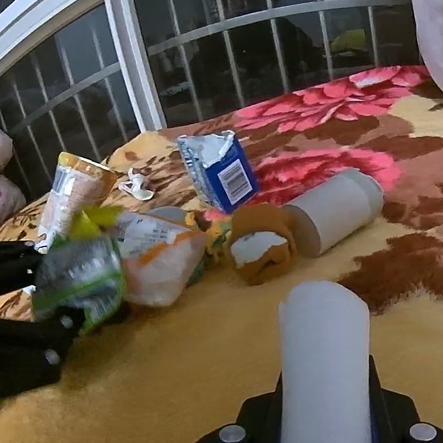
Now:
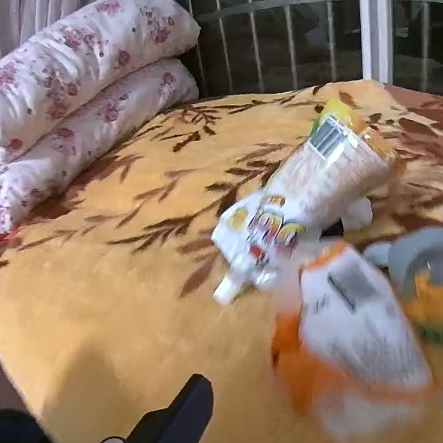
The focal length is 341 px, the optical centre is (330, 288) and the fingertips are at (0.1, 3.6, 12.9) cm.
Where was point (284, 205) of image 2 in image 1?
[46, 238]
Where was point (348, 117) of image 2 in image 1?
[66, 159]
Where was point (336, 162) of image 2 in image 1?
[65, 193]
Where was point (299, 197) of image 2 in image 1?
[51, 228]
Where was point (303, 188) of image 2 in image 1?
[52, 221]
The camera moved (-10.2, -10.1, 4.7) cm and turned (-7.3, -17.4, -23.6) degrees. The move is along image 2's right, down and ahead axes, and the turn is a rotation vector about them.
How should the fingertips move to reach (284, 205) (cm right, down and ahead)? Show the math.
Same point in image 1: (46, 238)
Lens distortion: too large to triangulate
Depth by eye: about 21.7 cm
Right of the camera = (x - centre x) * depth / focal length = (284 - 330) * 21.7 / 341 = -2.9 cm
Down from the camera = (y - centre y) * depth / focal length = (205 - 288) * 21.7 / 341 = -5.3 cm
From the fingertips = (right, down, depth) - fingertips = (-2.9, -5.3, 21.7) - (0.1, 3.6, 12.9) = (-3.0, -8.9, 8.8) cm
Between the fingers? no
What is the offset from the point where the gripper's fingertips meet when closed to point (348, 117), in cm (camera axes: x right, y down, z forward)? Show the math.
Same point in image 1: (66, 159)
Lens distortion: too large to triangulate
Depth by eye: about 19.4 cm
Right of the camera: about 1.1 cm
Down from the camera: about -10.7 cm
From the fingertips = (right, down, depth) - fingertips = (1.1, -10.7, 19.4) - (0.1, 3.6, 12.9) = (1.0, -14.3, 6.5) cm
Between the fingers? no
